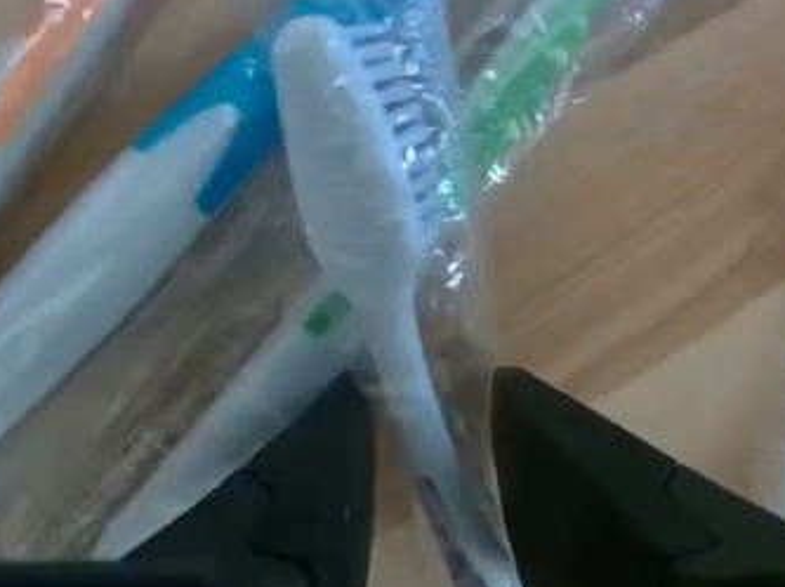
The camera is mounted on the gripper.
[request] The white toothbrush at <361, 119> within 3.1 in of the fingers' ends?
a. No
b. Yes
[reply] b.
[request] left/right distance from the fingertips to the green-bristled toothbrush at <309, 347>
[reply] 0.7 in to the left.
